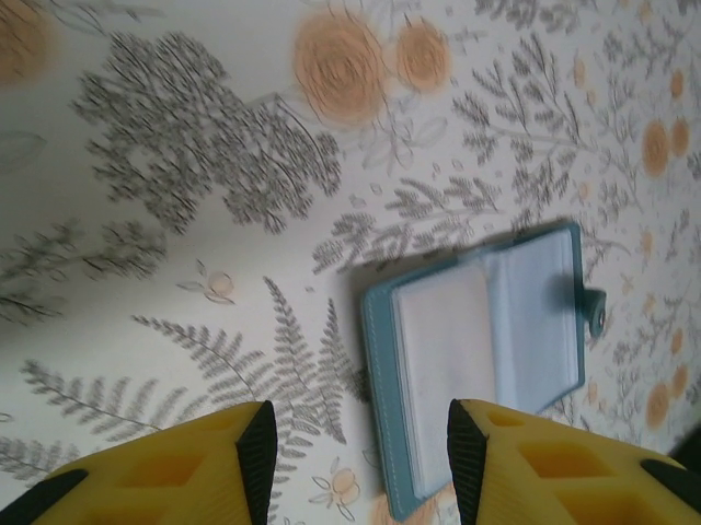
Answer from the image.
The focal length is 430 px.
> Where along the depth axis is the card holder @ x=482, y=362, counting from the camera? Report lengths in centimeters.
20.8 centimeters
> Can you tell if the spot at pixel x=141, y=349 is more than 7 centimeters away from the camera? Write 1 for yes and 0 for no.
1
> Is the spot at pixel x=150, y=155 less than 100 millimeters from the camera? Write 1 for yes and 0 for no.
0
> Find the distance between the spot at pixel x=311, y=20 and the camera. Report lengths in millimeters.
152 millimeters
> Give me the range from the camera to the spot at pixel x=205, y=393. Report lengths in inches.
5.6 inches
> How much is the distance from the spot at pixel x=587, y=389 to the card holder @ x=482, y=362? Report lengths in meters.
0.121 meters
